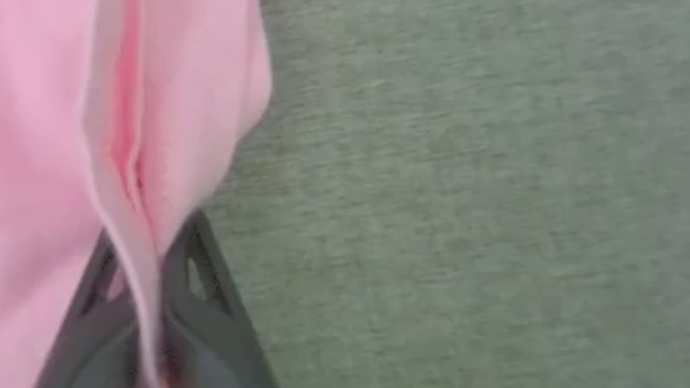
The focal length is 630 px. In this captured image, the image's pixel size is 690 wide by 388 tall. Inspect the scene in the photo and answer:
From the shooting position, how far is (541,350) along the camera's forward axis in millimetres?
126

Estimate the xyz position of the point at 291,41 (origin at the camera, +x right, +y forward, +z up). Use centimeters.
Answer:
(-1.0, 12.1, 2.9)

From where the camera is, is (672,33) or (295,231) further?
(672,33)

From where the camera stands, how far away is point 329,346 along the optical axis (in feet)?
0.387

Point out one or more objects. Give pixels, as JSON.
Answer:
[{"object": "leg hem", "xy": [115, 64]}]

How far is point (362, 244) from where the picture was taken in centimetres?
12.0

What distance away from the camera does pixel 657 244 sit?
0.132m

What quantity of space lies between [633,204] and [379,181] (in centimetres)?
4.5

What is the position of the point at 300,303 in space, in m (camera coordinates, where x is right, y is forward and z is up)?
(-0.008, 0.117, -0.019)

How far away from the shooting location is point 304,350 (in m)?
0.117

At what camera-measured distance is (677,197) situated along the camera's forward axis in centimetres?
13.4

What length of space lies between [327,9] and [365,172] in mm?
32

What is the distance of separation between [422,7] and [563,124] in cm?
3.3

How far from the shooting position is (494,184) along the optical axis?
0.415ft

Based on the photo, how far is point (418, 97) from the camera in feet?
0.411
